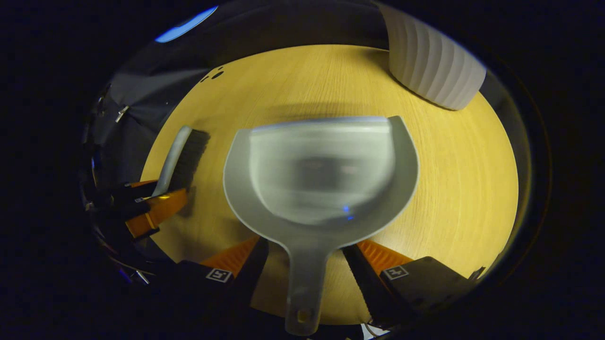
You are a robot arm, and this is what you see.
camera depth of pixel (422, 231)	0.141 meters.
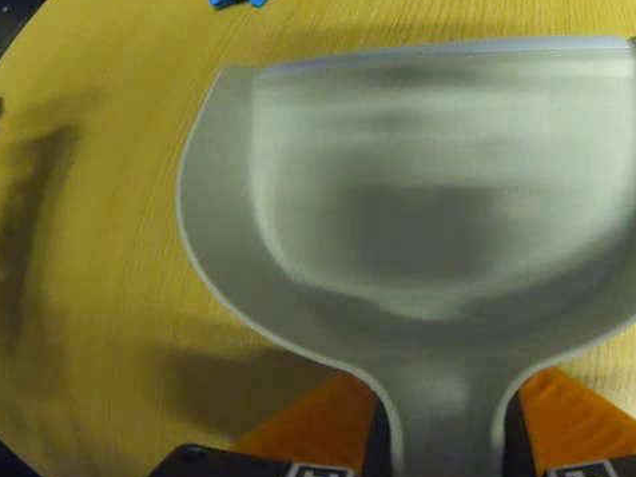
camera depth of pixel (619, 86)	0.122 meters.
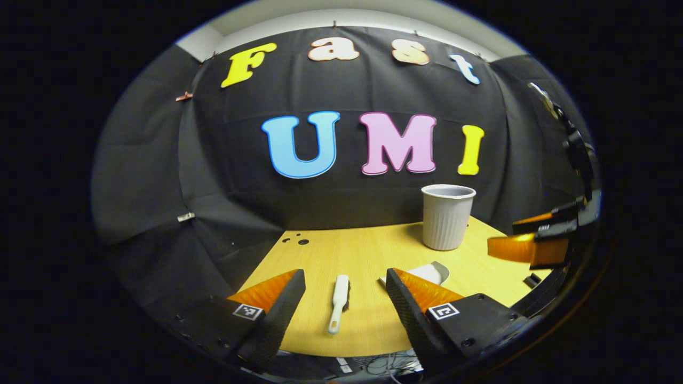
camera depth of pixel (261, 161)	0.681 meters.
